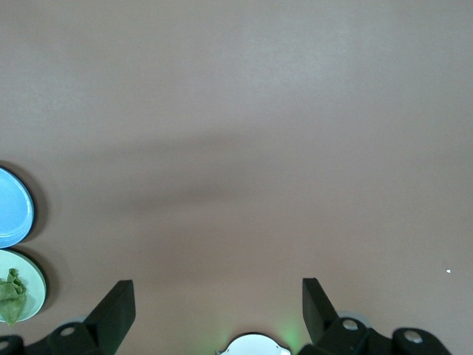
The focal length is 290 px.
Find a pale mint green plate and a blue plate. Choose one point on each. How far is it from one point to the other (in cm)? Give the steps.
Pale mint green plate: pixel (32, 277), depth ≈ 67.0 cm
Blue plate: pixel (17, 211), depth ≈ 62.9 cm
Gap in the image plane ≈ 16.2 cm
Depth gap = 67.0 - 62.9 = 4.1 cm
Total distance = √(gap in the image plane² + depth gap²) = √(16.2² + 4.1²) = 16.7 cm
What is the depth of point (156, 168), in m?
0.606
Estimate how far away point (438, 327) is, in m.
0.690
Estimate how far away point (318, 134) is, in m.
0.577
